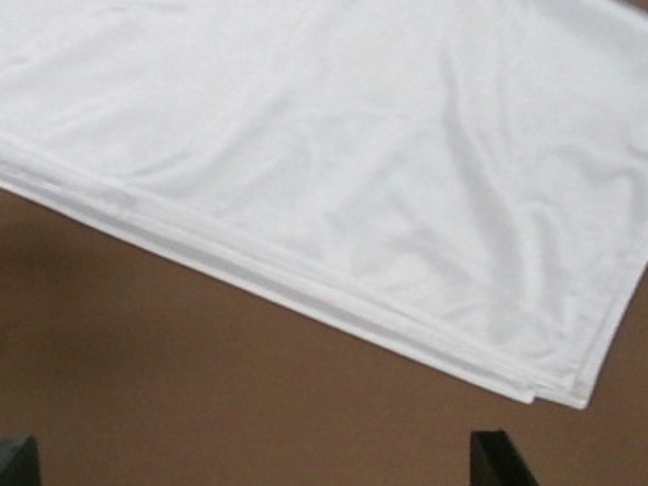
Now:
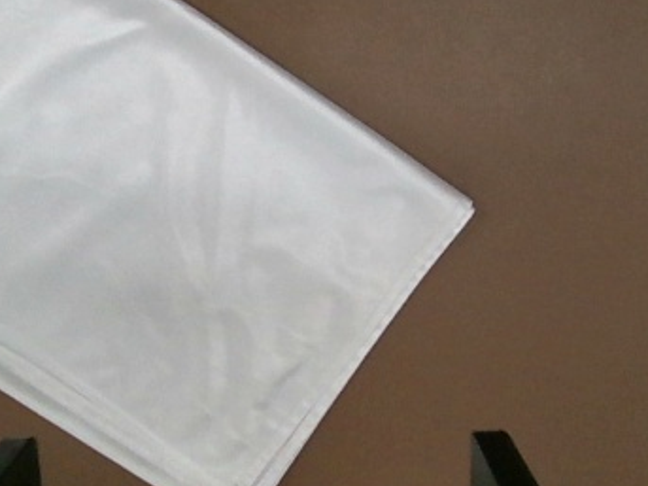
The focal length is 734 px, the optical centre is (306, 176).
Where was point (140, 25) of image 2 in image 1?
out of view
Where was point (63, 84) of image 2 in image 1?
[347, 19]
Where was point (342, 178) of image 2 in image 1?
[625, 63]
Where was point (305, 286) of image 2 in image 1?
[602, 172]
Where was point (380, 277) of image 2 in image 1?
out of view
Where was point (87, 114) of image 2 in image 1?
[375, 44]
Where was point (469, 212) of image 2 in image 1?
out of view
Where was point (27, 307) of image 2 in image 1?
[341, 241]
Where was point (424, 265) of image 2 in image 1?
out of view
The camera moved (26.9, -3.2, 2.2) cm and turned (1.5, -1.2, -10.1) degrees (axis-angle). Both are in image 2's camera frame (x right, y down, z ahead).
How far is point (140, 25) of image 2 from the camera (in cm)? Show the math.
Same point in image 1: out of view, so can't triangulate
Depth by eye ≈ 59.0 cm
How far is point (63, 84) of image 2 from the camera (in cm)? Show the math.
Same point in image 1: (347, 19)
Lens distortion: small
With the camera's turn undone = (347, 19) rotated by (-1.5, 1.2, 10.1) degrees = (387, 50)
Disparity in x = 387 - 63 = 324 px
Pixels from centre = 387 - 306 = 81 px
Depth = (focal length * move right - pixels from centre * move ahead) / disparity = (734 * 26.9 - 81 * 2.2) / 324 = (19744.6 - 178.2) / 324 = 19566.4 / 324 = 60.4 cm
